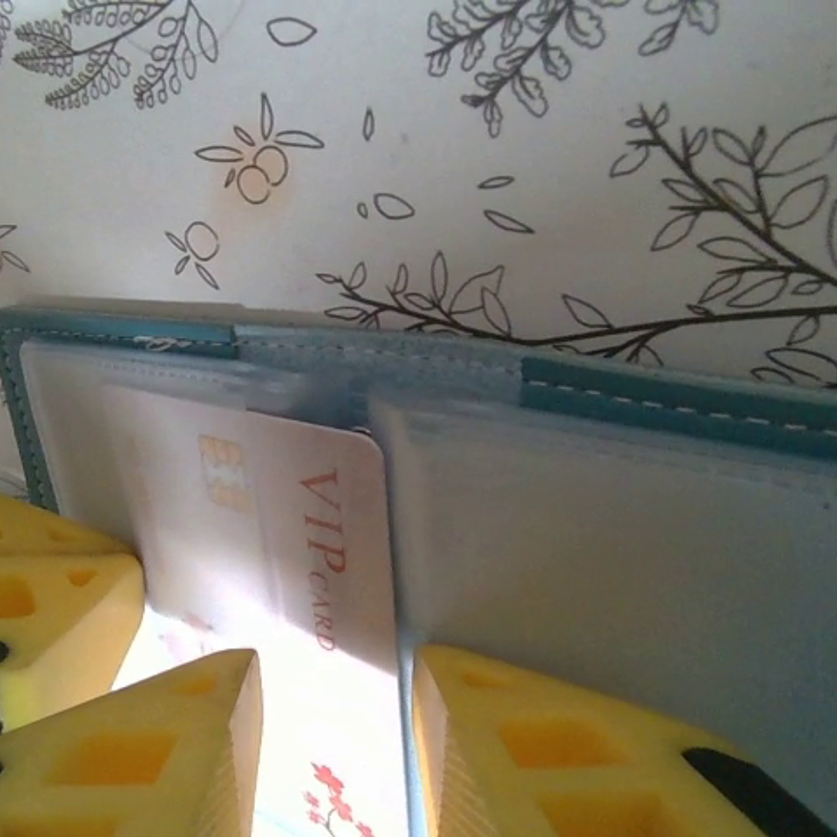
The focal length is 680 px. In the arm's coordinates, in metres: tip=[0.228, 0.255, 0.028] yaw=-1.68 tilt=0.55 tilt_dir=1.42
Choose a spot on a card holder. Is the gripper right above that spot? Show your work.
Card holder: pixel (656, 539)
Spot straight below the gripper: (357, 652)
Offset right in the picture: about 0.034 m
Offset up in the picture: about 0.028 m
Picture right, in the arm's axes = (cos(yaw), sin(yaw)) = (cos(-1.68), sin(-1.68)) = (-0.109, -0.994)
Picture up, in the arm's axes = (-sin(yaw), cos(yaw)) = (0.994, -0.109)
Move = offset right * picture right + offset up * picture up = 0.034 * (-0.109, -0.994) + 0.028 * (0.994, -0.109) = (0.024, -0.037) m
Goal = tip + move = (0.228, 0.255) + (0.024, -0.037) = (0.252, 0.218) m
Distance to move = sqrt(0.024^2 + (-0.037)^2) = 0.044 m
Lined up (within 0.02 m)? 0.044 >= 0.02, so no
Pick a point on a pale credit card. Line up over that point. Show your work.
Pale credit card: pixel (257, 510)
Spot straight below the gripper: (357, 652)
Offset right in the picture: about -0.017 m
Offset up in the picture: about 0.018 m
Picture right, in the arm's axes = (cos(yaw), sin(yaw)) = (cos(-1.68), sin(-1.68)) = (-0.109, -0.994)
Picture up, in the arm's axes = (-sin(yaw), cos(yaw)) = (0.994, -0.109)
Move = offset right * picture right + offset up * picture up = -0.017 * (-0.109, -0.994) + 0.018 * (0.994, -0.109) = (0.020, 0.015) m
Goal = tip + move = (0.228, 0.255) + (0.020, 0.015) = (0.248, 0.270) m
Distance to move = sqrt(0.020^2 + 0.015^2) = 0.025 m
Already lined up (within 0.02 m)? 0.025 >= 0.02, so no
